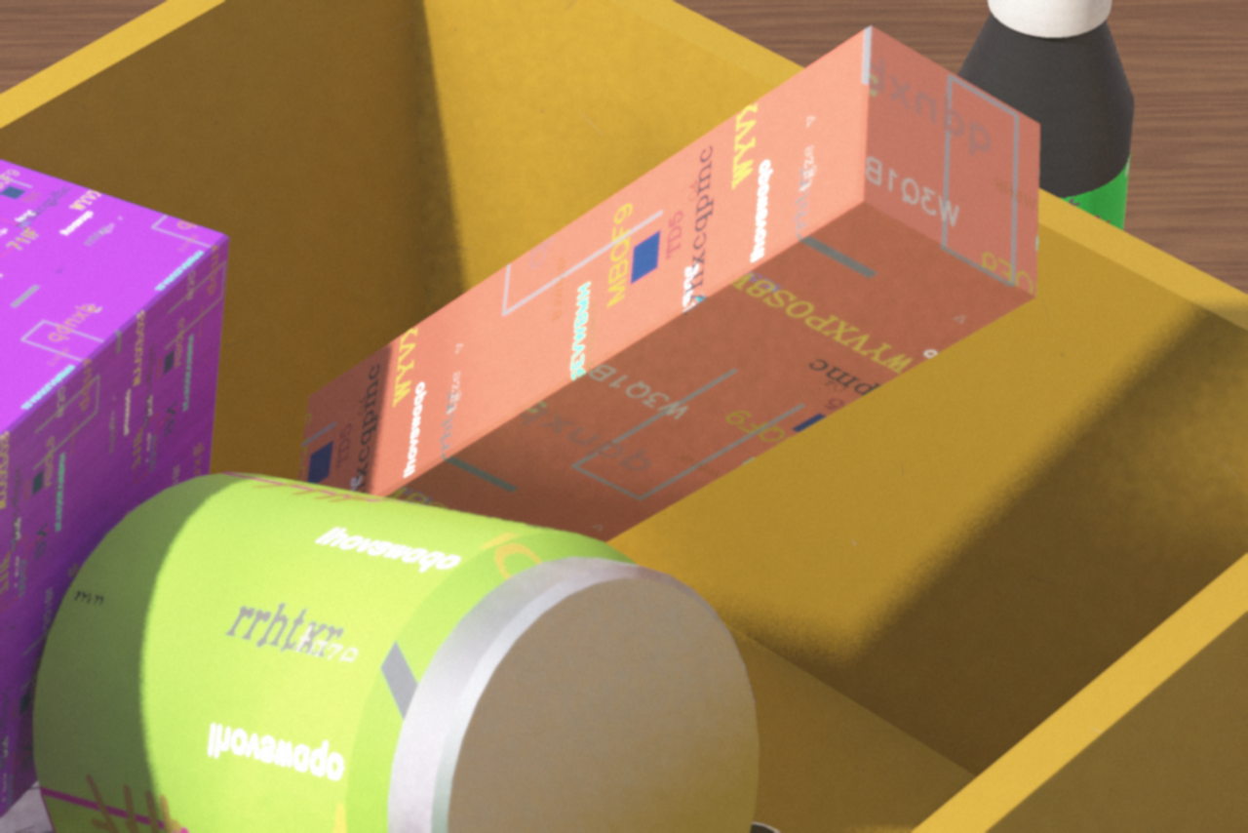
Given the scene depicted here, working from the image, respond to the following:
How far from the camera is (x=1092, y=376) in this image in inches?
34.39

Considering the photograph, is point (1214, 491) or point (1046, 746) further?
point (1214, 491)

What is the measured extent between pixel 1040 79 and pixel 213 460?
22.2cm

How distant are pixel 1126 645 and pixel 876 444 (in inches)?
2.95

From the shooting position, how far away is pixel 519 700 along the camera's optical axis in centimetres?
71.2

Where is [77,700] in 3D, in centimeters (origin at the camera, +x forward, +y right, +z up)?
(76.5, -10.2, -5.3)

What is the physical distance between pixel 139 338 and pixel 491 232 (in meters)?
0.232

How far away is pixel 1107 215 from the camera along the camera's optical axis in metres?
1.026

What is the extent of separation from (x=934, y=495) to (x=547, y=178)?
0.124 metres

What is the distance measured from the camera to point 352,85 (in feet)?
3.198

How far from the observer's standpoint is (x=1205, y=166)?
101.59 inches

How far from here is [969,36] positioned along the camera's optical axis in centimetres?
269.1

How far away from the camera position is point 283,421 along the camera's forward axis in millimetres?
1013

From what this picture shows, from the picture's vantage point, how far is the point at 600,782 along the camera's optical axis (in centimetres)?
72.8

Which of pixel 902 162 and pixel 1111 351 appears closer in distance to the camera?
pixel 902 162

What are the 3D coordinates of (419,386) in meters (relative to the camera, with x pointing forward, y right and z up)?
(0.828, -0.041, 0.006)

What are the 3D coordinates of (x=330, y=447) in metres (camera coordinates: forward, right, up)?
(0.848, -0.061, -0.006)

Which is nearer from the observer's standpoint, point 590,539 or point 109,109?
point 590,539

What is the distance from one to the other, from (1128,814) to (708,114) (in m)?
0.221

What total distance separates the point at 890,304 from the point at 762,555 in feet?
0.794

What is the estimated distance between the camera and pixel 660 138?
0.937 m
